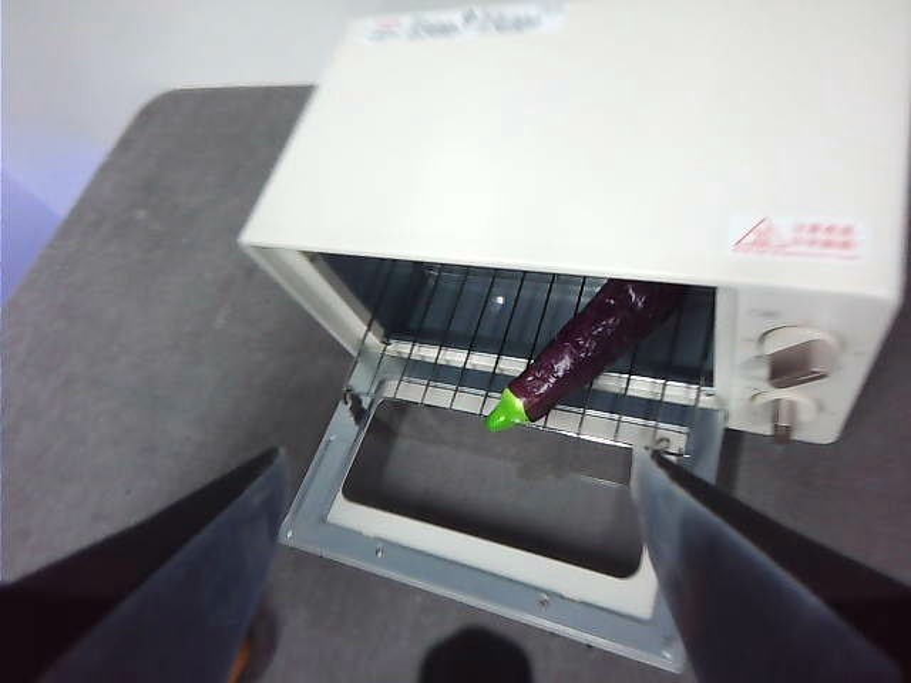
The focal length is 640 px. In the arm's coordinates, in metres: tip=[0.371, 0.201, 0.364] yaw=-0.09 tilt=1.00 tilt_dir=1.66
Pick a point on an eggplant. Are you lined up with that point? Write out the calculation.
Eggplant: at (587, 349)
Going straight down, the gripper lands at: (608, 682)
Gap right in the image ~ 0.018 m (measured parallel to the ground, though from here the point appears left of the landing spot)
Gap up in the image ~ 0.166 m
Image right, in the arm's axes = (cos(yaw), sin(yaw)) = (cos(-0.09), sin(-0.09)) = (0.996, -0.090)
Image up, in the arm's axes = (-sin(yaw), cos(yaw)) = (0.090, 0.996)
Move = gap right * image right + gap up * image up = 0.018 * (0.996, -0.090) + 0.166 * (0.090, 0.996) = (0.033, 0.164) m
New position = tip + move = (0.371, 0.201) + (0.033, 0.164) = (0.404, 0.365) m
Distance to move = sqrt(0.033**2 + 0.164**2) = 0.167 m
Lined up (within 0.02 m)? 0.167 >= 0.02, so no
